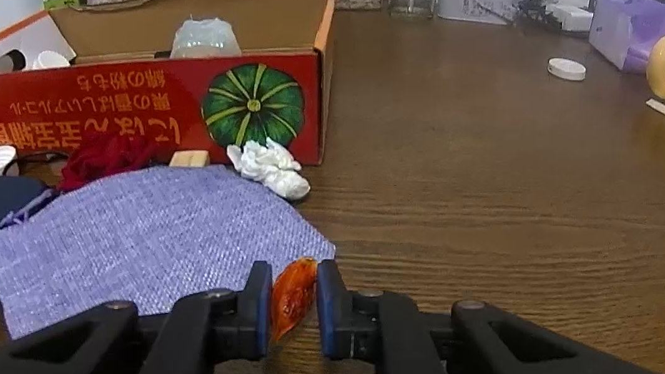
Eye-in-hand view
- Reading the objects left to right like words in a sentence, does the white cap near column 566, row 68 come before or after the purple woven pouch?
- after
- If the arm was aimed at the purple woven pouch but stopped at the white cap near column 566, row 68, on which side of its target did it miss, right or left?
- right
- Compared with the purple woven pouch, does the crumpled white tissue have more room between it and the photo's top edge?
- no
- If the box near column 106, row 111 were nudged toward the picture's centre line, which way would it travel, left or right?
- right
